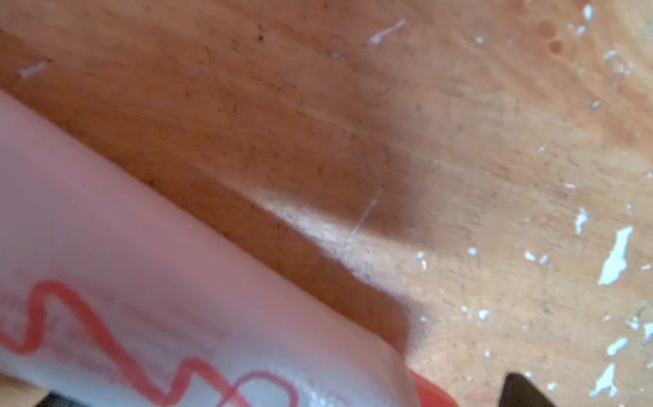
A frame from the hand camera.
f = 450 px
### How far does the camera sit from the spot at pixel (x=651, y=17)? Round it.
0.11 meters

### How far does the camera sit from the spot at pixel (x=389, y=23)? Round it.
0.09 meters

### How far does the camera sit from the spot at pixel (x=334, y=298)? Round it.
0.12 meters

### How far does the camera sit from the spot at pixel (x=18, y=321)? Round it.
0.06 meters

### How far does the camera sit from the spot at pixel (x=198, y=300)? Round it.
0.08 meters

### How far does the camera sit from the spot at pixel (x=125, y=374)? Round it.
0.07 meters

